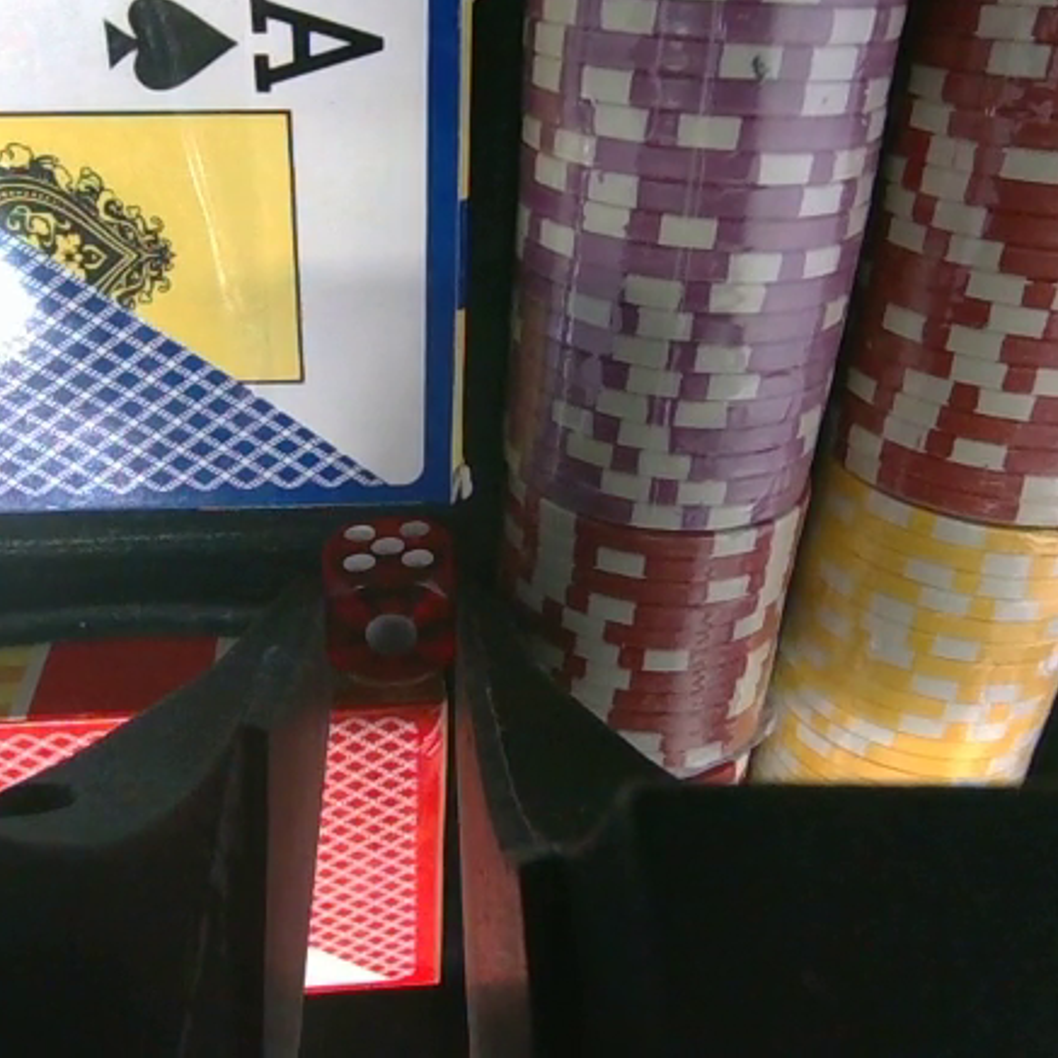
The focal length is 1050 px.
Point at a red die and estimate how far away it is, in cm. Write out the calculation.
Position in the image: (388, 560)
Edge pixels: (328, 601), (451, 601)
Span in pixels = 451 − 328 = 123 px
True span ≈ 1.6 cm
Distance = focal length × true span ÷ span in pixels = 1050 × 1.6 ÷ 123 = 13.7 cm
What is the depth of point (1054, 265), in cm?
11.2
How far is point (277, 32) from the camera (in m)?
0.11
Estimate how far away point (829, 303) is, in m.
0.12
